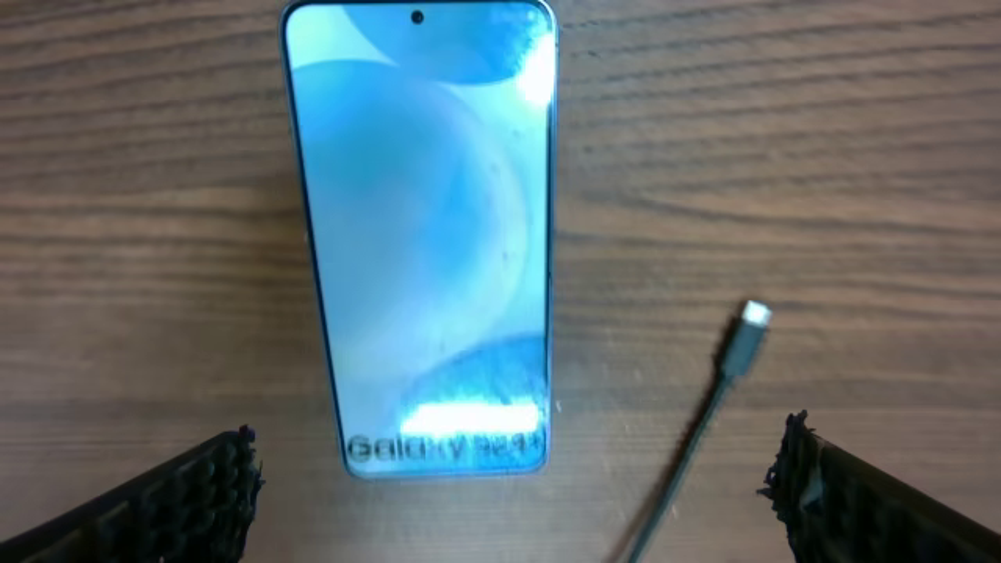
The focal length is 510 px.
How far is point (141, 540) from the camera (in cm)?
6.4
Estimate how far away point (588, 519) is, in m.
0.212
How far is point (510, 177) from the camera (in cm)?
15.2
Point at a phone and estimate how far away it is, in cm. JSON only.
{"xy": [423, 78], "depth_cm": 14.2}
